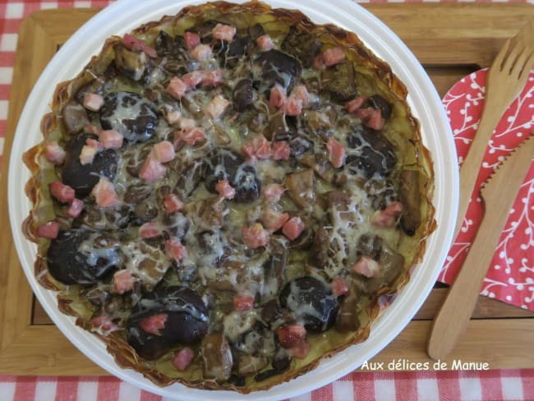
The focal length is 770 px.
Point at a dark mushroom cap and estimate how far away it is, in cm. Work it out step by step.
Pixel: (175, 324)
Edges: (128, 342), (203, 302)
Size in the image = √((203 - 128)² + (342 - 302)²) = 85 px
Actual size ≈ 5.2 cm
Depth = focal length · actual size / size in the image = 770 · 5.2 / 85 = 47.1 cm
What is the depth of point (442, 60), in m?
0.593
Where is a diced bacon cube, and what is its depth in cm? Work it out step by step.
Pixel: (387, 215)
Edges: (373, 224), (402, 206)
Size in the image = √((402 - 373)² + (224 - 206)²) = 34 px
Actual size ≈ 2.2 cm
Depth = focal length · actual size / size in the image = 770 · 2.2 / 34 = 49.8 cm
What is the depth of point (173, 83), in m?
0.519
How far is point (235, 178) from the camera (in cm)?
50.2
